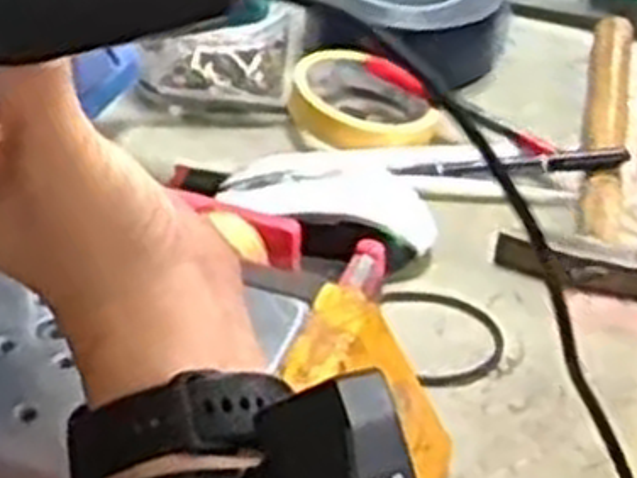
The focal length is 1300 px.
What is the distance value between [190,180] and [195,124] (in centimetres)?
6.4

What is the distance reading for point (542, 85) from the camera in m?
0.877

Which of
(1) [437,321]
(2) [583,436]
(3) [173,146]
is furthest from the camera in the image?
(3) [173,146]

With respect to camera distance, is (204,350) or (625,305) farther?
(625,305)

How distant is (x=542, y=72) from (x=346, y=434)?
23.91 inches

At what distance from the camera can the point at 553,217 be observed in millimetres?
731

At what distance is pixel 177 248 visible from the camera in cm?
37.9

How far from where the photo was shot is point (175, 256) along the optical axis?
379 mm

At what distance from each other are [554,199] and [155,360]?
438 mm

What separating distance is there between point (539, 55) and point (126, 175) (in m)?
0.575

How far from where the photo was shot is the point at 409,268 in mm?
686

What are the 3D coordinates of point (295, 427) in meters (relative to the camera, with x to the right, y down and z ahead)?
(-0.006, 0.047, 0.322)

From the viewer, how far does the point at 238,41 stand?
81.0 centimetres

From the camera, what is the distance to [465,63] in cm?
85.4

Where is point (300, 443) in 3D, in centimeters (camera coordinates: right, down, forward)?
(-0.4, 5.0, 32.1)

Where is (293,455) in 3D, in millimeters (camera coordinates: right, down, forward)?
(-6, 53, 322)

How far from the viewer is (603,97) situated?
2.706 ft

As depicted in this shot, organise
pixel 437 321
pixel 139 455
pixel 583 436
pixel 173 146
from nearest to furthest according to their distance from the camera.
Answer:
1. pixel 139 455
2. pixel 583 436
3. pixel 437 321
4. pixel 173 146

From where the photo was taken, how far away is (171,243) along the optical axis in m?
0.378

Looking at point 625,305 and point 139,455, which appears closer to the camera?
point 139,455

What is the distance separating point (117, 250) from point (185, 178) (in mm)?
382

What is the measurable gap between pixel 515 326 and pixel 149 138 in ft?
0.856

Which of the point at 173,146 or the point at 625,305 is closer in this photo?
the point at 625,305
